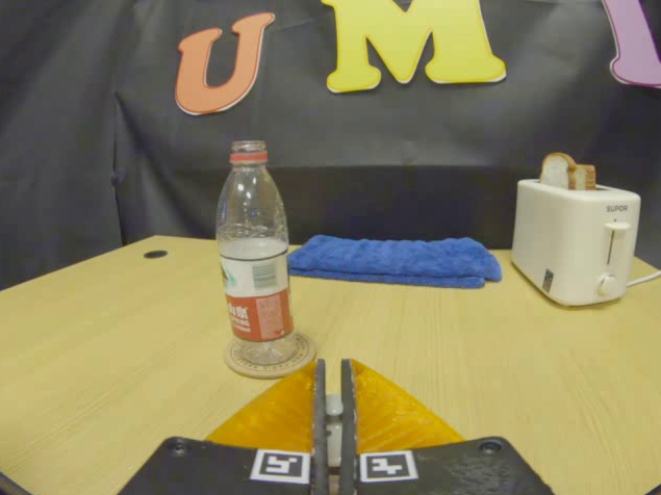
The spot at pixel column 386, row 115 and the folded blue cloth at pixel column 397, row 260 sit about 0.322 m from each other.
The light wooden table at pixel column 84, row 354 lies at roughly 0.303 m from the camera.
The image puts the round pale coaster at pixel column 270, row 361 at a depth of 0.312 m.
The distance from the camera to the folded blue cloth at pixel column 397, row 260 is 0.579 m.
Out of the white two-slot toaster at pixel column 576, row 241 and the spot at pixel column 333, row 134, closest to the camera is the white two-slot toaster at pixel column 576, row 241.
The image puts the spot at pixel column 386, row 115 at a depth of 0.625 m.
